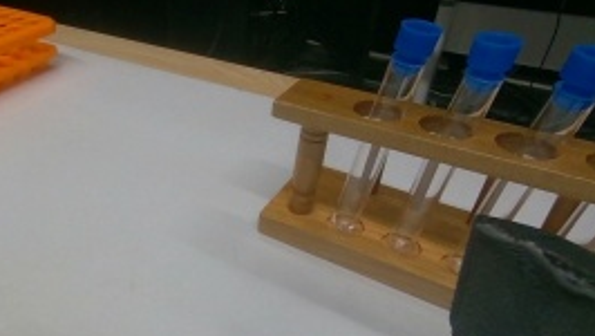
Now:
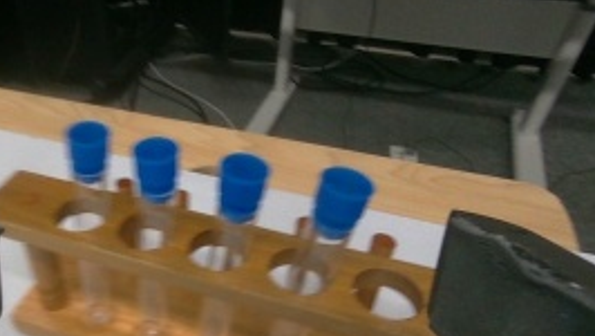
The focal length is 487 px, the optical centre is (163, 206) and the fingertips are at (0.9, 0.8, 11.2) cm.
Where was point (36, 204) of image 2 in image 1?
[332, 100]
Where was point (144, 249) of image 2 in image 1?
[452, 139]
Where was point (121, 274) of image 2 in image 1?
[383, 190]
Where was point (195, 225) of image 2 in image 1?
[494, 128]
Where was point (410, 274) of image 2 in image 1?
out of view
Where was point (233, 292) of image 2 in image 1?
[554, 175]
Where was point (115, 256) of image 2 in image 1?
[423, 141]
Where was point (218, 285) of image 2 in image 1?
[537, 169]
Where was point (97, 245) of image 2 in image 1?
[403, 131]
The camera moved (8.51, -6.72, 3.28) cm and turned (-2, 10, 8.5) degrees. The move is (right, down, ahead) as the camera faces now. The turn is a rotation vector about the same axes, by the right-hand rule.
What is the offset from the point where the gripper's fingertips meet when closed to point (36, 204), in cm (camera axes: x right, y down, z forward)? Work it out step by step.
Match in image 1: (332, 100)
Lens distortion: small
With the camera's turn undone = (332, 100) rotated by (2, -10, -8.5) degrees = (225, 70)
Disparity in x = 225 − 36 = 189 px
Pixels from centre = 225 − 163 = 62 px
Depth = (focal length × move right − pixels from centre × move ahead) / disparity = (487 × 8.51 − 62 × 3.28) / 189 = (4144.37 − 203.36) / 189 = 3941.01 / 189 = 20.9 cm
Right of the camera = (x − centre x) × depth / focal length = (36 − 163) × 20.9 / 487 = -5.5 cm
Down from the camera = (y − centre y) × depth / focal length = (204 − 206) × 20.9 / 487 = -0.1 cm
Offset = (right, down, depth) − fingertips = (-5.5, -0.1, 20.9) − (0.9, 0.8, 11.2) = (-6.4, -0.9, 9.7) cm
If I closed now, would that point be between the fingertips? no
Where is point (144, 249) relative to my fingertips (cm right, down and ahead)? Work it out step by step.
Match in image 1: (452, 139)
Lens distortion: small
With the camera's turn undone = (452, 139) rotated by (2, -10, -8.5) degrees = (336, 95)
Disparity in x = 336 − 144 = 192 px
Pixels from centre = 336 − 163 = 173 px
Depth = (focal length × move right − pixels from centre × move ahead) / disparity = (487 × 8.51 − 173 × 3.28) / 192 = (4144.37 − 567.44) / 192 = 3576.93 / 192 = 18.6 cm
Right of the camera = (x − centre x) × depth / focal length = (144 − 163) × 18.6 / 487 = -0.7 cm
Down from the camera = (y − centre y) × depth / focal length = (249 − 206) × 18.6 / 487 = 1.6 cm
Offset = (right, down, depth) − fingertips = (-0.7, 1.6, 18.6) − (0.9, 0.8, 11.2) = (-1.6, 0.8, 7.4) cm
If I closed now, would that point be between the fingertips? no
